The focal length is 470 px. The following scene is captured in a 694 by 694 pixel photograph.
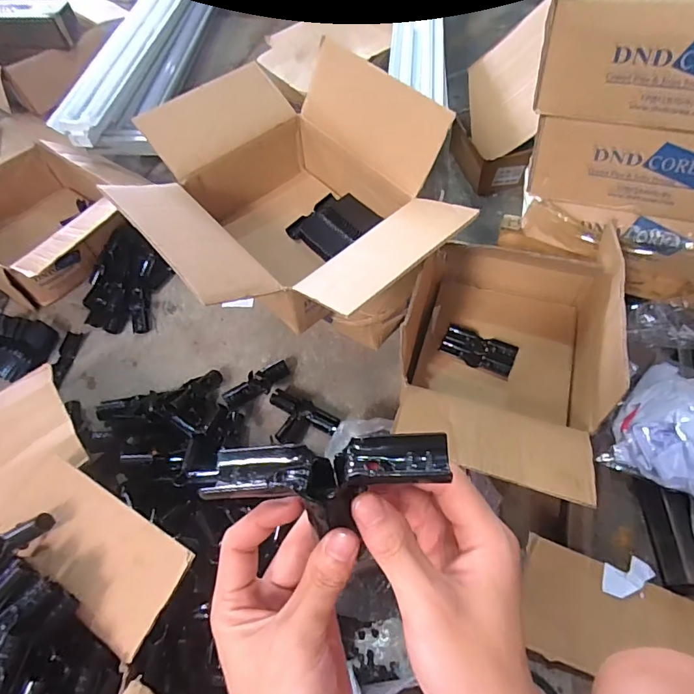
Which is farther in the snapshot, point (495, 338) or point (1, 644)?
point (495, 338)

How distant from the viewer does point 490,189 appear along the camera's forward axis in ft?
3.614

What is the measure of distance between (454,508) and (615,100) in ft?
1.897

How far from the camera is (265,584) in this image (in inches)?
10.71

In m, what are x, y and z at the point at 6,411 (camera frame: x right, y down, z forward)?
(-0.530, 0.101, 0.734)

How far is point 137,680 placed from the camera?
1.797 ft

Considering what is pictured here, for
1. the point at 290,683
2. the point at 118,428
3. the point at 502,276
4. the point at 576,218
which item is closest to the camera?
the point at 290,683

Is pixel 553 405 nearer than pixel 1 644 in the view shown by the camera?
No

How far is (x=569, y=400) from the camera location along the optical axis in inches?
30.92

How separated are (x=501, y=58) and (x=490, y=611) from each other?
1186 mm

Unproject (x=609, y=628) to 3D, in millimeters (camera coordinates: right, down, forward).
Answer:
(355, 381, 638)

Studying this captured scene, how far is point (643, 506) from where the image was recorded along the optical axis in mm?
737

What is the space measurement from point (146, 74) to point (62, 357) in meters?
0.819

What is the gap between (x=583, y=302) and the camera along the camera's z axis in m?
0.872

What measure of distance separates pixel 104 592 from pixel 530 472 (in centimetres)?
55.2

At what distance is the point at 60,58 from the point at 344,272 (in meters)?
1.331

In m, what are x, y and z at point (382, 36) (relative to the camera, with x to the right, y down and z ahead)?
(0.097, -0.846, 1.282)

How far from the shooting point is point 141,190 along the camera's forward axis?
73.5cm

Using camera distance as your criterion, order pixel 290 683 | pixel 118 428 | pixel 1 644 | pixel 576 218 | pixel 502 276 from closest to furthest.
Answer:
pixel 290 683 < pixel 1 644 < pixel 576 218 < pixel 118 428 < pixel 502 276

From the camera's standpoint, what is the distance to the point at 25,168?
3.729 feet

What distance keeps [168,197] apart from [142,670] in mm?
648

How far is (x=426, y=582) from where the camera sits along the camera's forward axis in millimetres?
226
